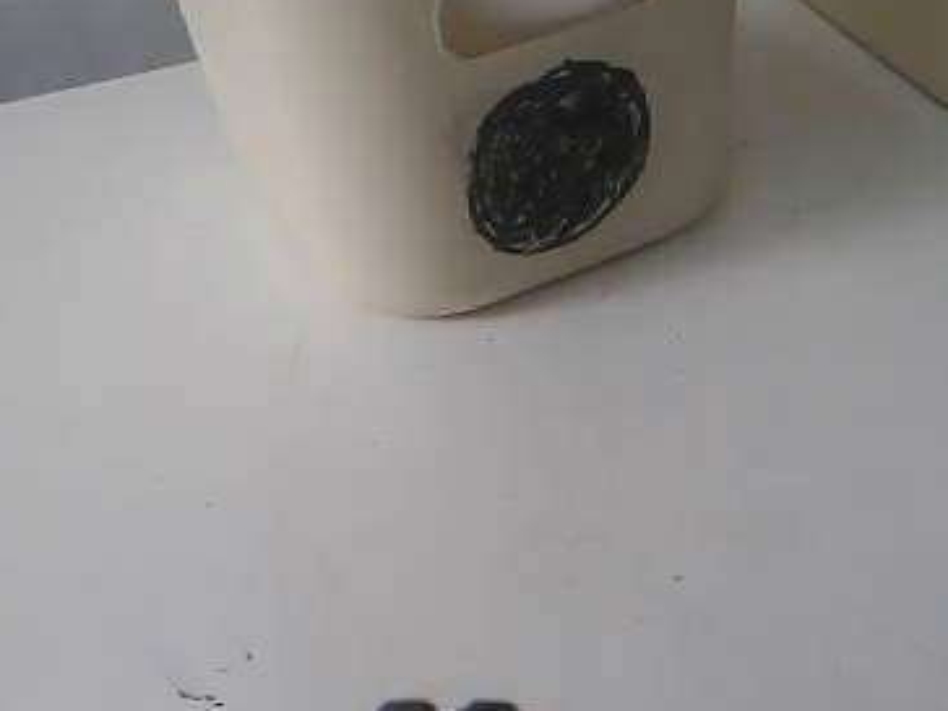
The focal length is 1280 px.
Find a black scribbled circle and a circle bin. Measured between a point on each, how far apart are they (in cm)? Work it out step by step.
Black scribbled circle: pixel (558, 152), depth ≈ 43.0 cm
Circle bin: pixel (454, 165), depth ≈ 41.8 cm
Gap across the image ≈ 3.6 cm
Depth gap = 43.0 - 41.8 = 1.2 cm
Total distance = √(gap across the image² + depth gap²) = √(3.6² + 1.2²) = 3.8 cm
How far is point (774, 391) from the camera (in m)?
0.405
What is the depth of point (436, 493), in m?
0.395
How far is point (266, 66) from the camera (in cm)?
40.6
